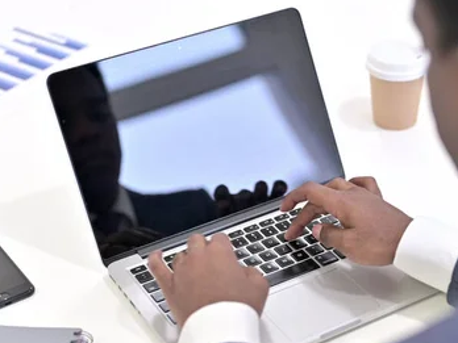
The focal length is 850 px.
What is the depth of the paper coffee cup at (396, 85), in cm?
108.5
